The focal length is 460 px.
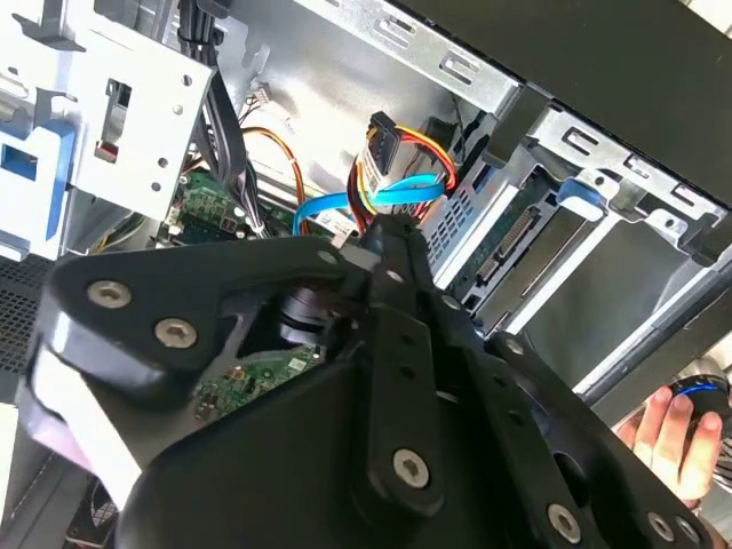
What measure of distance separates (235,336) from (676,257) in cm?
20.1

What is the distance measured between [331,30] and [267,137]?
8.0 centimetres

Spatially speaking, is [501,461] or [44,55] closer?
[501,461]

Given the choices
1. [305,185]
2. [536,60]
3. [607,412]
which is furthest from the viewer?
[305,185]

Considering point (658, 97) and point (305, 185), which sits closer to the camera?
point (658, 97)

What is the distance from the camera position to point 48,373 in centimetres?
6.7

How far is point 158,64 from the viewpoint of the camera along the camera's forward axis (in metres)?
0.141

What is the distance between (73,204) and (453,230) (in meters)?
0.160

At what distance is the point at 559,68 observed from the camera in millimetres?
130

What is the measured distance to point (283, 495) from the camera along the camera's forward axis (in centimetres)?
5.8

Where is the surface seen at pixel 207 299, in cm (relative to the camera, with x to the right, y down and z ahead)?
(-2.8, 0.5, 8.1)

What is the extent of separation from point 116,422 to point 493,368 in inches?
2.82

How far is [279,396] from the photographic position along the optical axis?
2.86 inches

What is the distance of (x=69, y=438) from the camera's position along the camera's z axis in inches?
2.74

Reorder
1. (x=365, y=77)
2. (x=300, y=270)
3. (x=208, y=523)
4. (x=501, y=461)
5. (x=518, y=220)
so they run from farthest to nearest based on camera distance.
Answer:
(x=365, y=77)
(x=518, y=220)
(x=300, y=270)
(x=501, y=461)
(x=208, y=523)

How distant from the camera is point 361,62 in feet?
0.945

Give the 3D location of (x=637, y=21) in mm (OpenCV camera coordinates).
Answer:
(76, -69, 124)

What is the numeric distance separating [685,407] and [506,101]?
398mm

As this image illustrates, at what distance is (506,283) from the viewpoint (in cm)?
19.5

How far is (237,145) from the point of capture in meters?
0.192

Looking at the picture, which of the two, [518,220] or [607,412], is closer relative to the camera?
[518,220]

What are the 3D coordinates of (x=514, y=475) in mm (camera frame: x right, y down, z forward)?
(23, 32, 70)

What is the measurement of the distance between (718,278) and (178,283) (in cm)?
19.3
